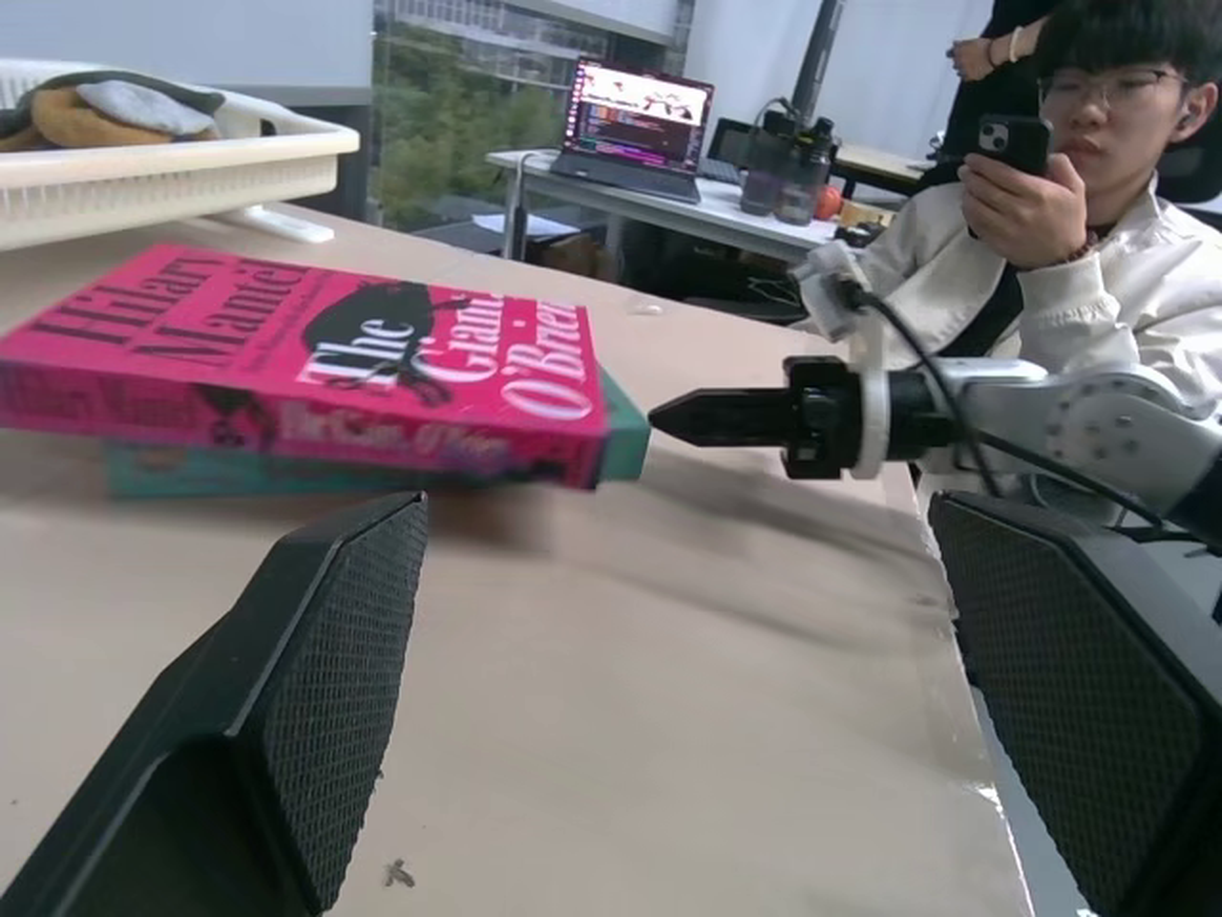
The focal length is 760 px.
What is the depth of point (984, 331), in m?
0.969
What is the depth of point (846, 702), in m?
0.284
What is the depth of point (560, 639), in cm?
28.5
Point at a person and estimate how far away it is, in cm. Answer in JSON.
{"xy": [1070, 213], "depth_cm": 77.4}
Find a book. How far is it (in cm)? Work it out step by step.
Pixel: (306, 365)
Endpoints: (17, 329), (598, 390)
Span in pixels = sqrt((598 - 17)^2 + (390 - 329)^2) = 584 px
Actual span ≈ 22.9 cm
Depth = focal length * actual span / span in pixels = 760 * 22.9 / 584 = 29.8 cm
